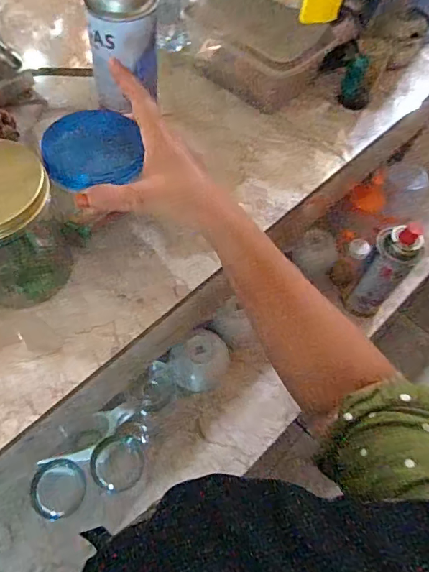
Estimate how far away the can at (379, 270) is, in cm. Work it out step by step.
Opposite edges: (412, 222), (360, 317)
Physical size ~ 16.6 cm
Size in pixels = sqrt((412 - 360)**2 + (317 - 222)**2) = 108 px
Focal length ~ 450 px
Distance from the camera = focal length * physical size / size in pixels = 450 * 16.6 / 108 = 69.2 cm
